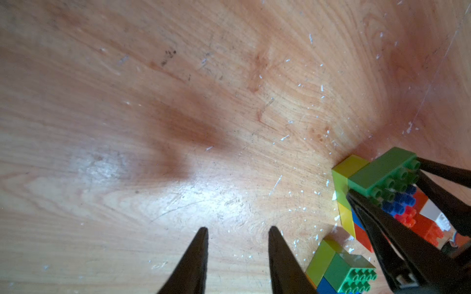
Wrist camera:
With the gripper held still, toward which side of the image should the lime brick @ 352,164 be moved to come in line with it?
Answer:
Left.
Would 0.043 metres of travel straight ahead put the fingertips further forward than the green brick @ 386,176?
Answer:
No.
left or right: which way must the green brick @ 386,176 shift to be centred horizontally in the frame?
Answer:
Left.
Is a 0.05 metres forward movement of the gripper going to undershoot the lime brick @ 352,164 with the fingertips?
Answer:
Yes.
